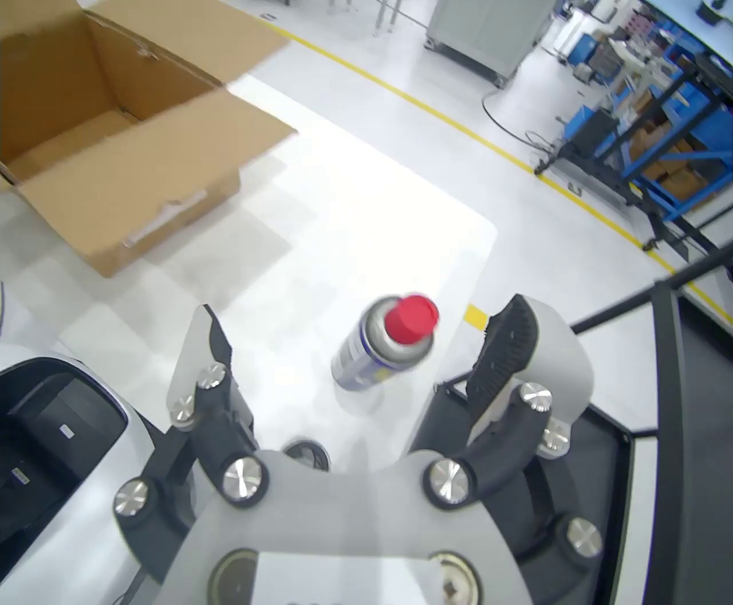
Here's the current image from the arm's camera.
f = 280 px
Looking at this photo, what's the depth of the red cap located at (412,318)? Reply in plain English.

Looking through the camera, the red cap located at (412,318) is about 7.7 inches away.

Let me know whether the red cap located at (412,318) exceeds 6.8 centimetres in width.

No

